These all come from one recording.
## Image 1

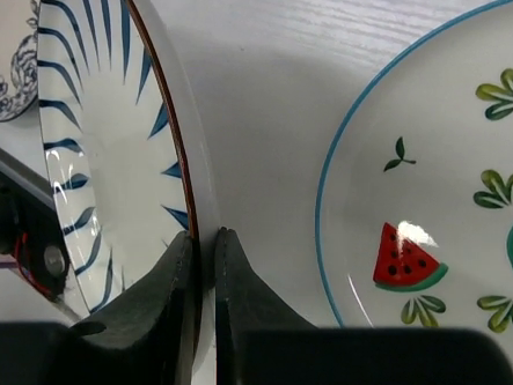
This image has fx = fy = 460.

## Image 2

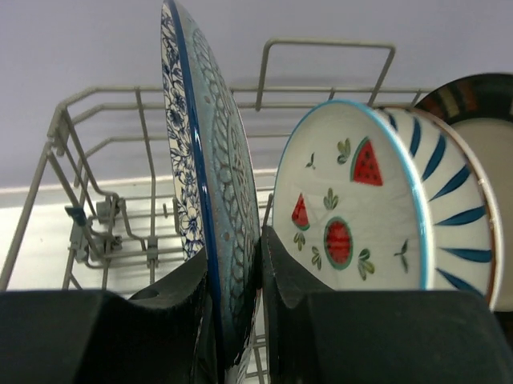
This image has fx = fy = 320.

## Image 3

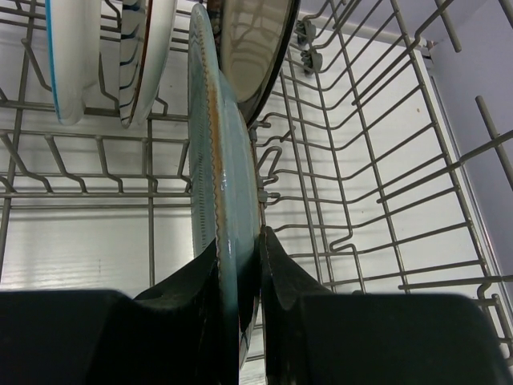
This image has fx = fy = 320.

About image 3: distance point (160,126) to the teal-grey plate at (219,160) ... 24.6 cm
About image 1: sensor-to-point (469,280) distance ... 22.0 cm
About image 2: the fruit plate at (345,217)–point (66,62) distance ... 27.1 cm
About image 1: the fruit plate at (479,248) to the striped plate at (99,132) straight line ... 19.5 cm
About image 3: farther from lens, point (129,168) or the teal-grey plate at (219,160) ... point (129,168)
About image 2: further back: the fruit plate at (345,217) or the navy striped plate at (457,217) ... the fruit plate
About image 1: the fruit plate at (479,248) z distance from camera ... 21.6 cm
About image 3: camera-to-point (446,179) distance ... 49.3 cm
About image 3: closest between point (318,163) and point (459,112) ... point (318,163)
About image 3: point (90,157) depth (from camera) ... 29.8 cm
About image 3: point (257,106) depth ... 22.4 cm
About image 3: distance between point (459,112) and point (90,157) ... 60.6 cm
